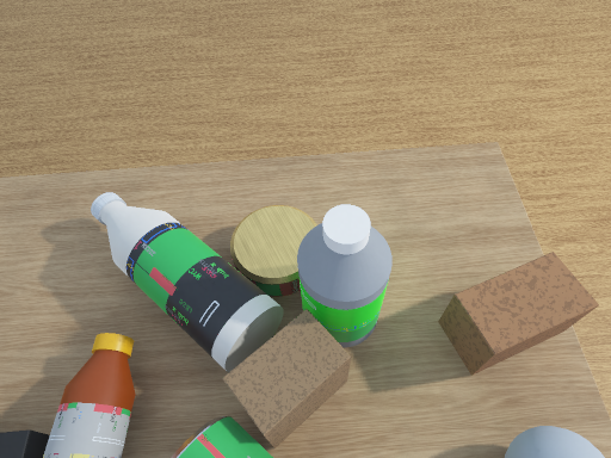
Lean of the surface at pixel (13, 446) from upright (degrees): 90 degrees
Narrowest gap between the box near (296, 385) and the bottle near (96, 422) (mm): 79 millimetres
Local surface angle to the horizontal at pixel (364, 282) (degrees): 54 degrees
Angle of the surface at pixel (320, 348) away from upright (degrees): 90 degrees
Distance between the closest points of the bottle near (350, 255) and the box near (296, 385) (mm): 4 millimetres
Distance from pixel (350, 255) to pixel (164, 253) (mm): 166 millimetres
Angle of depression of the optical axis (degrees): 57 degrees
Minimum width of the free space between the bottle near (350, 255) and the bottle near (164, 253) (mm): 16 millimetres
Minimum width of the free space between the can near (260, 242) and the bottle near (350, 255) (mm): 4 millimetres
